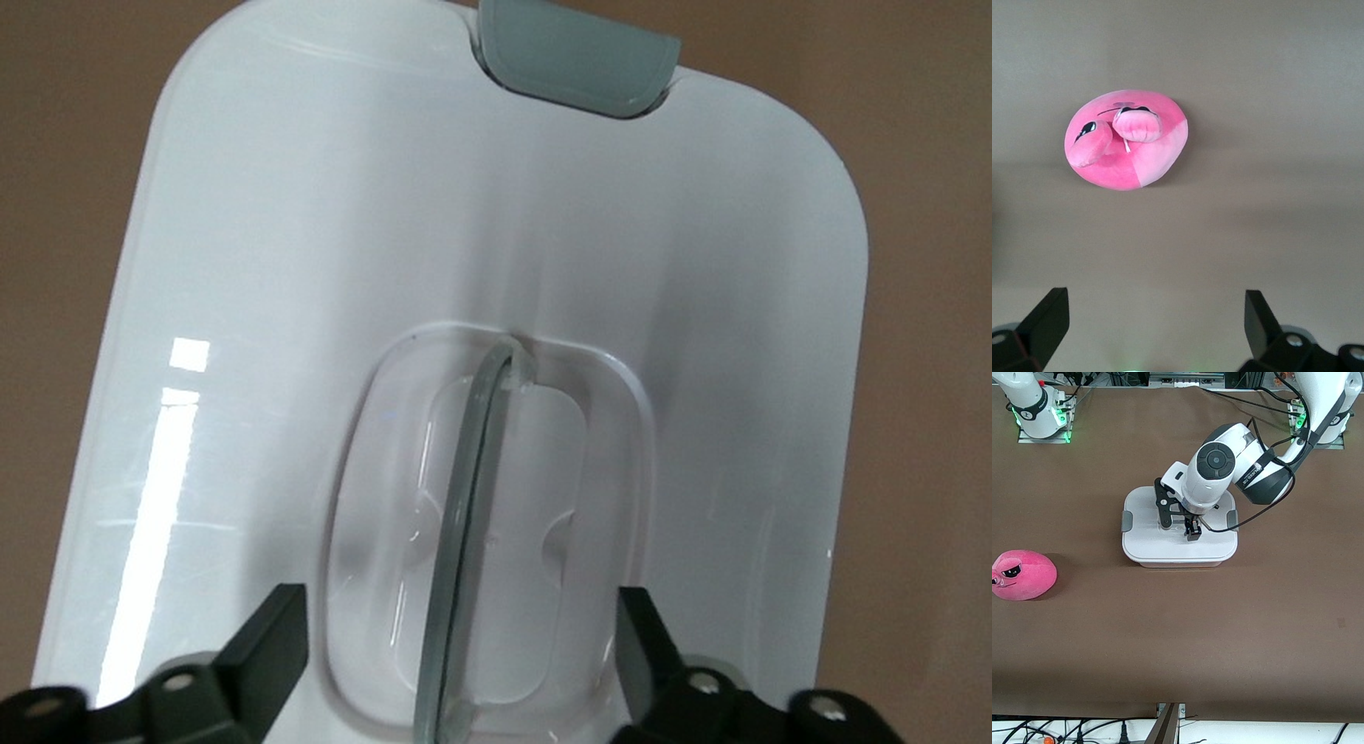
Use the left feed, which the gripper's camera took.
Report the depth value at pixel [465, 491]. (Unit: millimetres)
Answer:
I'd say 179 millimetres.
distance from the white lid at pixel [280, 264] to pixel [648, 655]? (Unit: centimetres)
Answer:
~13.8 centimetres
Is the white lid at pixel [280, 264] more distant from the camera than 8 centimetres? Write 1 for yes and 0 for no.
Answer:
1
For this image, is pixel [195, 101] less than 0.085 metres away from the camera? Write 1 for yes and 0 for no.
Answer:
0
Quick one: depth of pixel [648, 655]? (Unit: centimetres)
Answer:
Roughly 11.9 centimetres from the viewpoint.
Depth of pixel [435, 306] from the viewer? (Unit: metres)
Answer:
Roughly 0.180 metres.
